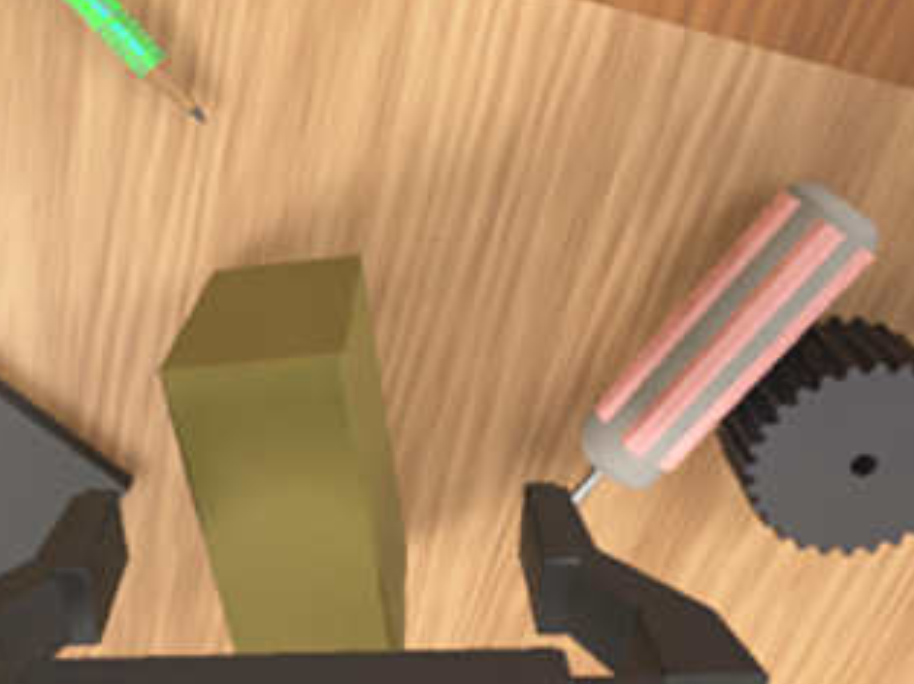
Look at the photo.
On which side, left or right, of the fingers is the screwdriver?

Right

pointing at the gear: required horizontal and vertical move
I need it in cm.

Right by 11.3 centimeters and up by 0.5 centimeters

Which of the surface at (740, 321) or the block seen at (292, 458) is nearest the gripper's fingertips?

The block seen at (292, 458)

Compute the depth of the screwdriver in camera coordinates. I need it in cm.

Approx. 18.3 centimeters

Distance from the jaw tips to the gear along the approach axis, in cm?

Approx. 1.6 centimeters

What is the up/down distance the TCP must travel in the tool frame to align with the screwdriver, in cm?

Up by 2.9 centimeters

